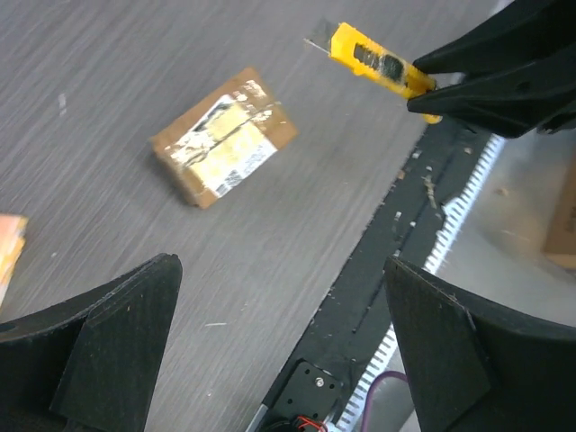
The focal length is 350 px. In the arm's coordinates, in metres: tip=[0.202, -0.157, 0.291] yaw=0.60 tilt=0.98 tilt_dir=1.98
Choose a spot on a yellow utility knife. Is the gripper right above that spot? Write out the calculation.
Yellow utility knife: pixel (348, 47)
Spot straight below the gripper: (217, 250)
Error right in the image ~ 0.056 m
Error up in the image ~ 0.129 m
Image right, in the arm's axes = (cos(yaw), sin(yaw)) = (cos(0.60), sin(0.60)) = (0.825, 0.565)
Image up, in the arm's axes = (-sin(yaw), cos(yaw)) = (-0.565, 0.825)
Move = error right * image right + error up * image up = 0.056 * (0.825, 0.565) + 0.129 * (-0.565, 0.825) = (-0.027, 0.138) m
New position = tip + move = (0.202, -0.157) + (-0.027, 0.138) = (0.175, -0.019) m
Distance to move = sqrt((-0.027)**2 + 0.138**2) = 0.141 m
Lined up (within 0.02 m)? 0.141 >= 0.02, so no
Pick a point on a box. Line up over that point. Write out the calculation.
Box: pixel (222, 139)
Spot straight below the gripper: (217, 250)
Error right in the image ~ -0.006 m
Error up in the image ~ 0.105 m
Image right, in the arm's axes = (cos(yaw), sin(yaw)) = (cos(0.60), sin(0.60)) = (0.825, 0.565)
Image up, in the arm's axes = (-sin(yaw), cos(yaw)) = (-0.565, 0.825)
Move = error right * image right + error up * image up = -0.006 * (0.825, 0.565) + 0.105 * (-0.565, 0.825) = (-0.064, 0.083) m
New position = tip + move = (0.202, -0.157) + (-0.064, 0.083) = (0.138, -0.074) m
Distance to move = sqrt((-0.064)**2 + 0.083**2) = 0.105 m
Already lined up (within 0.02 m)? 0.105 >= 0.02, so no
